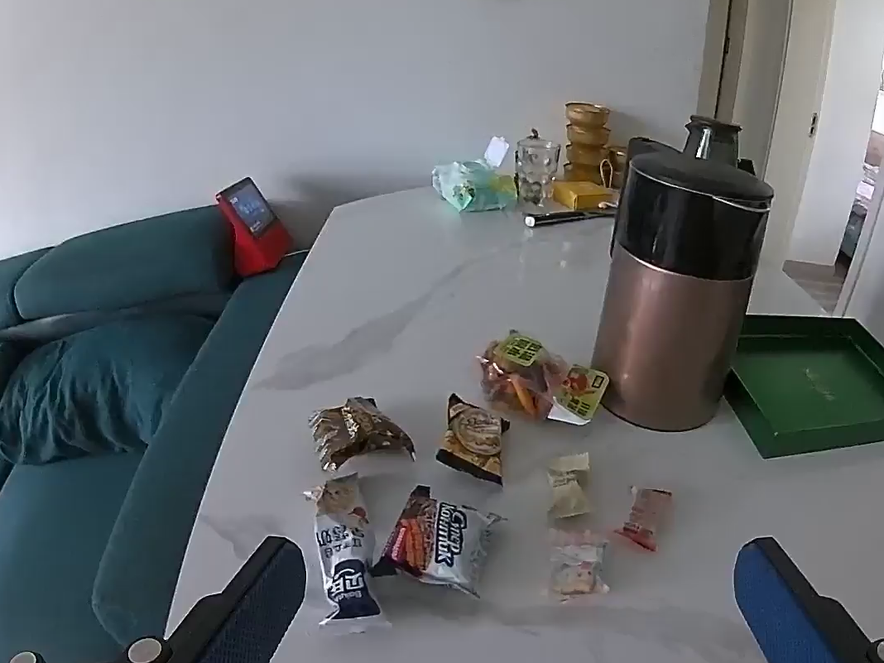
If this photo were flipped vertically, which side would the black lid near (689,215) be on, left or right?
Right
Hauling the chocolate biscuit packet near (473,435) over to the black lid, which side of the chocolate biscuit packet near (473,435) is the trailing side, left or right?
Left
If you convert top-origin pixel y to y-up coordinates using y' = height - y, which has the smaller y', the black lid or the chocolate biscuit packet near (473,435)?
The chocolate biscuit packet
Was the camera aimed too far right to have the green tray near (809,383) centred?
No
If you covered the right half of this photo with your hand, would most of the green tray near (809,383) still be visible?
No
